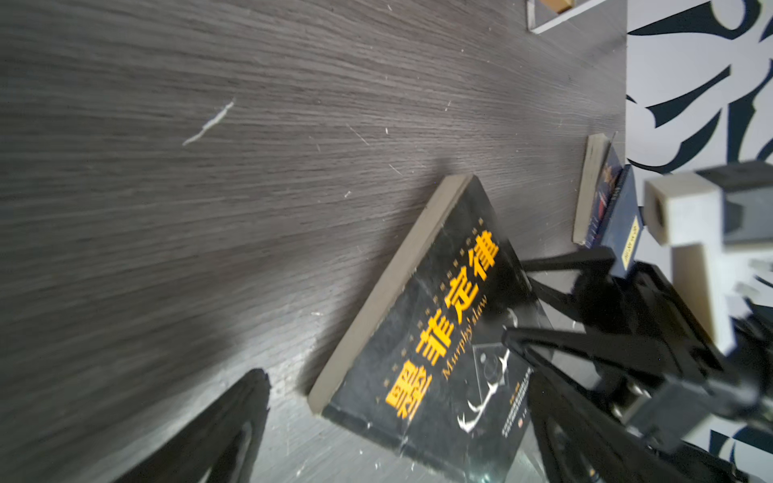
The black book at <422, 383> is to the right of the end effector, true?
(A) Yes
(B) No
(A) Yes
I need the approach-axis distance from the fingertips to the black book at <422, 383>.
(A) 4.2 centimeters
(B) 2.3 centimeters
(C) 7.9 centimeters
(D) 1.2 centimeters
(A) 4.2 centimeters
